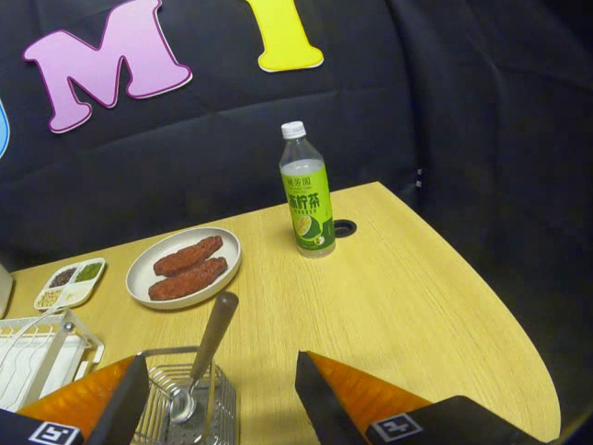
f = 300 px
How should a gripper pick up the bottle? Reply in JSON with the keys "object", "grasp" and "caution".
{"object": "bottle with a green label", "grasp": "close the fingers around the middle of the body from the side", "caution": "grip gently so the bottle is not crushed, and keep it upright"}

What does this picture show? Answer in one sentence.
It shows a robot gripper's view of a wooden table set with food, a bottled drink and a wire basket of utensils.

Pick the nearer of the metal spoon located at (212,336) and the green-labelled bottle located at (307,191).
the metal spoon

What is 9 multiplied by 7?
9 multiplied by 7 is 63.

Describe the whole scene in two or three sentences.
A light wooden table stands in front of a dark cloth backdrop with large colourful letters on it. On the table are a plate with two reddish-brown pieces of food, a bottle with a green label, a small divided tray, a white rack and a wire basket holding utensils. Two black and orange gripper fingers reach in from the bottom edge.

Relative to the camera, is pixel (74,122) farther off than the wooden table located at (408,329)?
yes

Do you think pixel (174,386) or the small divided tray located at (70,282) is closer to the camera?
pixel (174,386)

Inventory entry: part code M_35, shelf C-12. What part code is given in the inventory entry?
The part code is M_35.

